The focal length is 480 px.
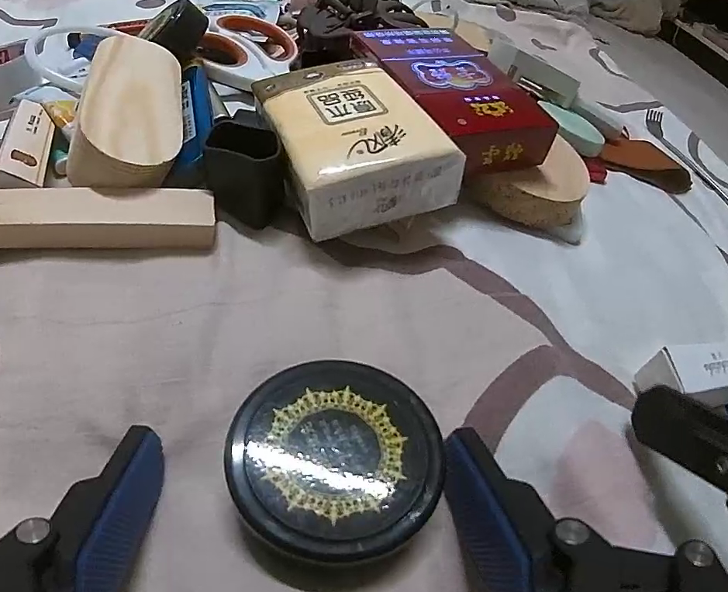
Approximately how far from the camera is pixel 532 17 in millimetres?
462

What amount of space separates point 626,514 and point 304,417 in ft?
0.321

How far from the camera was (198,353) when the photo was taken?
122 mm

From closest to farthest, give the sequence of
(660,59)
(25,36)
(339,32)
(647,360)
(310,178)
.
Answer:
(310,178) → (647,360) → (339,32) → (25,36) → (660,59)

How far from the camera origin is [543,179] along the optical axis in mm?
191

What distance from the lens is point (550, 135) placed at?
17.9cm

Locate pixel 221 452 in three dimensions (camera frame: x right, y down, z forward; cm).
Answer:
(-3.3, 3.7, 10.5)

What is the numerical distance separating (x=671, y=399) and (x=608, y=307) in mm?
63

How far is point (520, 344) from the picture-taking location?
14.5 cm

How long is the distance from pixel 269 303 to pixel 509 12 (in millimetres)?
492

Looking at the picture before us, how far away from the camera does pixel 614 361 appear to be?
15.4 centimetres

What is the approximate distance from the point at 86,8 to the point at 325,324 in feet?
1.165

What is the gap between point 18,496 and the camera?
0.269 feet

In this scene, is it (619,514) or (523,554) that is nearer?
(523,554)

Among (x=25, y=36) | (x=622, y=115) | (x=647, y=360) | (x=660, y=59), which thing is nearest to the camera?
(x=647, y=360)

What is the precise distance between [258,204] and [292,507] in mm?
100

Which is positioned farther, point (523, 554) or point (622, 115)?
point (622, 115)

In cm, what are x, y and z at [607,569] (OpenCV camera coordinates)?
(4.3, 4.5, 6.4)

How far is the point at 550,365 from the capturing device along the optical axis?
0.468ft

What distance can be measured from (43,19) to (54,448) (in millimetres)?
375

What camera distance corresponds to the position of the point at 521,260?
0.177 meters

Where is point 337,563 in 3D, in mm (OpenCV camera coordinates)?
(-4, 54, 85)

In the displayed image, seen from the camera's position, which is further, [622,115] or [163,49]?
[622,115]
